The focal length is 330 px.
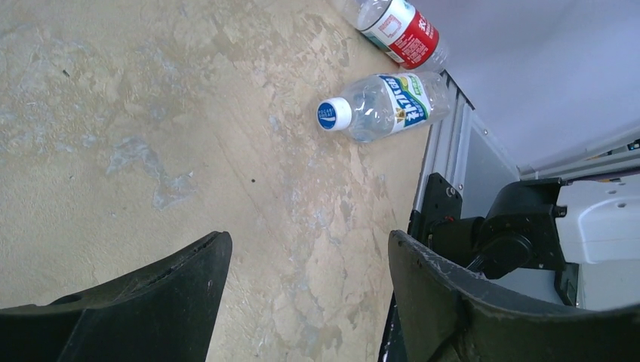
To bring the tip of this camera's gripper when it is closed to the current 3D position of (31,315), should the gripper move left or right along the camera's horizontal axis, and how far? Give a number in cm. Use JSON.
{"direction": "left", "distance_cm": 3.7}

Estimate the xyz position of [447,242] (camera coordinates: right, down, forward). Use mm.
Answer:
(138, 65, 365)

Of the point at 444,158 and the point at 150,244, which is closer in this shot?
the point at 150,244

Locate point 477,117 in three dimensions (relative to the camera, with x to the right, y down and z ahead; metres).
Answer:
(0.274, -0.120, 0.579)

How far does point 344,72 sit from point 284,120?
0.118 m

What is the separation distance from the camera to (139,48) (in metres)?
0.240

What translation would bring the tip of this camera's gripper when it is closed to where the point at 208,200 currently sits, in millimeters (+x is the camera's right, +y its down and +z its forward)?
(-81, -11, 100)

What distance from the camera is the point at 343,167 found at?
348mm

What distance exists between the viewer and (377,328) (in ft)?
1.075

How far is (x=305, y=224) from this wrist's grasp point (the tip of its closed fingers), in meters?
0.153

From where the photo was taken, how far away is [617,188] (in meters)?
0.263

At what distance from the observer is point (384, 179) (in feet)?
1.269

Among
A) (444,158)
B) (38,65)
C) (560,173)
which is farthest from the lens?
(560,173)

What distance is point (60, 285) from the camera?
183 mm

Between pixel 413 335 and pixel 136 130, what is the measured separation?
0.219m

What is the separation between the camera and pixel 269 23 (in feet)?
1.074

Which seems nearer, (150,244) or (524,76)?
(150,244)

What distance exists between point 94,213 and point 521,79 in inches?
22.77

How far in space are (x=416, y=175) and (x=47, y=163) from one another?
37.3cm

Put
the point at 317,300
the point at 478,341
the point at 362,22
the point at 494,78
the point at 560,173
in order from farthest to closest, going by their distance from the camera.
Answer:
the point at 560,173 → the point at 494,78 → the point at 362,22 → the point at 317,300 → the point at 478,341

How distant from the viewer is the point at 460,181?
48.5 cm

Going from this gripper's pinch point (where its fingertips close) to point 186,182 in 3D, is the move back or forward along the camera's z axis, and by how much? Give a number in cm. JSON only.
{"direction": "forward", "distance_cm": 9.2}

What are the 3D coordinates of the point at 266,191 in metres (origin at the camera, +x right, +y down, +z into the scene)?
(-0.050, 0.007, 0.282)

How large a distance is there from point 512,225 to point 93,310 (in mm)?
316

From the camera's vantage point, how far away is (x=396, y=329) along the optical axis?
1.110 ft

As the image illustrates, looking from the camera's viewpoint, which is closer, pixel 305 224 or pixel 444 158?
pixel 305 224

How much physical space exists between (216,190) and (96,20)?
0.474ft
